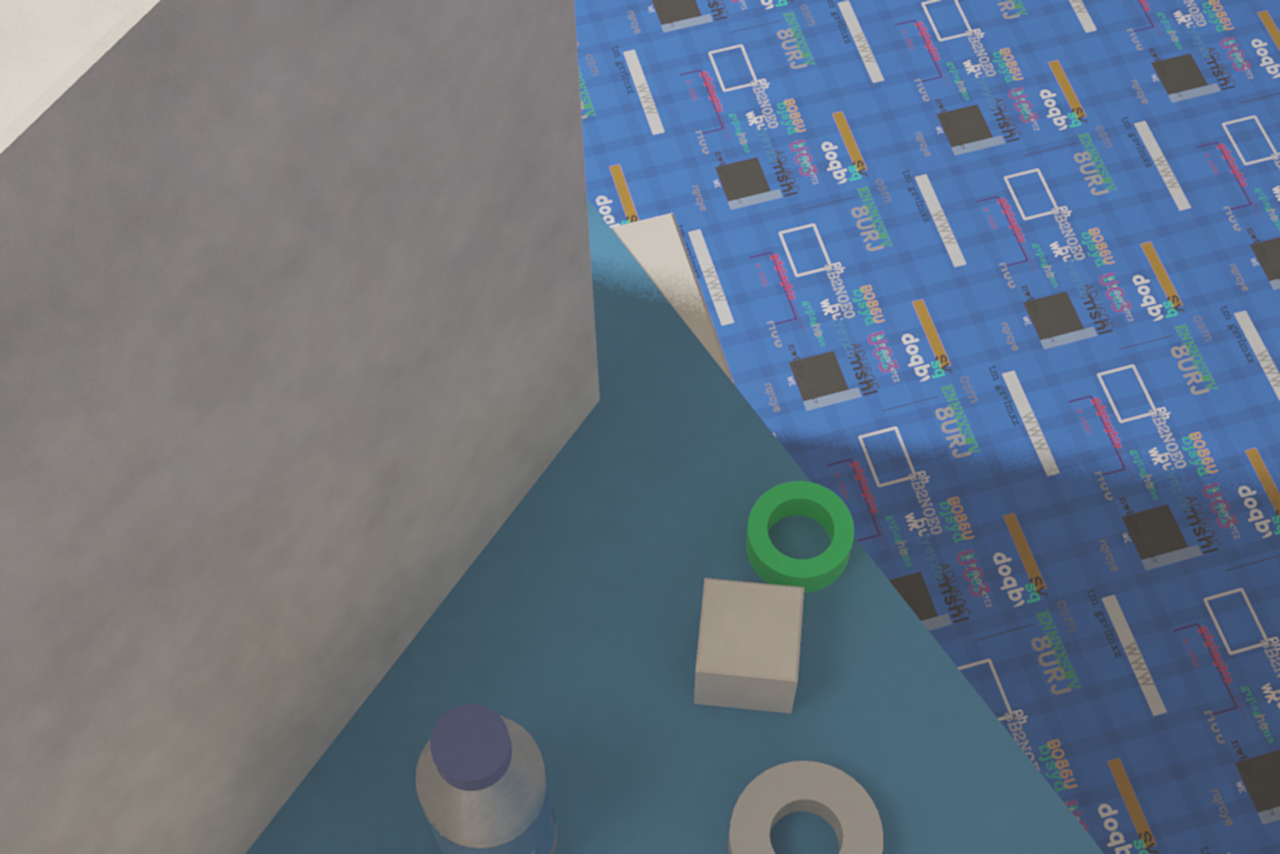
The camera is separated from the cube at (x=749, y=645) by 772 millimetres.
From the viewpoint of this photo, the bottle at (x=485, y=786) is 660 millimetres away.
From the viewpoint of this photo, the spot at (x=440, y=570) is 808 millimetres away.
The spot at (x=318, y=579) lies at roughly 691 millimetres from the camera.
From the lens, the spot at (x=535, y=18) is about 605 millimetres away.
